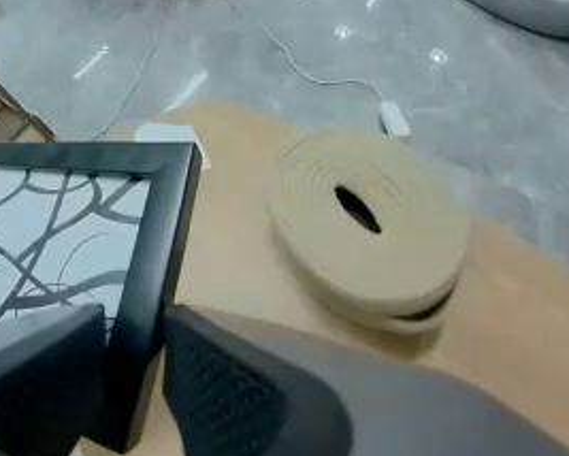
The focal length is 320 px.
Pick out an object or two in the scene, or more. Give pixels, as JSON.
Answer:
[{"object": "round woven ring", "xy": [369, 220]}]

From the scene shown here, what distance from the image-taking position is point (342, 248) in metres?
0.30

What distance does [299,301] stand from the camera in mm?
377

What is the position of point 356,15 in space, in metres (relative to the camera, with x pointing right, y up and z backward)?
(0.386, 0.881, -1.300)

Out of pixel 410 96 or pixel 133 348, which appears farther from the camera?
pixel 410 96

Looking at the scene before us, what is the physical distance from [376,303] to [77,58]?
6.434 feet

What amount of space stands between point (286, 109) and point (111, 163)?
1055 millimetres

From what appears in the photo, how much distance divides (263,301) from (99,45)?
183.1 centimetres

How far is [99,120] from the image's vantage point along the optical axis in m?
1.15

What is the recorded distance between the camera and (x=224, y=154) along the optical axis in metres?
0.47

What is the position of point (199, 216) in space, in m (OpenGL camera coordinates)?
(-0.110, 0.014, -0.423)

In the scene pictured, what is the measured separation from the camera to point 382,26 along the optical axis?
1252 millimetres

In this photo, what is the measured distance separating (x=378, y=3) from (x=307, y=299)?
149.0cm

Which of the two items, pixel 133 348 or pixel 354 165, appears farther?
pixel 354 165

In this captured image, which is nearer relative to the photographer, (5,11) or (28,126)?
(28,126)

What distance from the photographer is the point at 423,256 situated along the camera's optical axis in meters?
0.28

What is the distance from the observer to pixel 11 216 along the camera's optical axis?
0.10 m

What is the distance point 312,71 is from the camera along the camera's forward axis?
1.17 metres
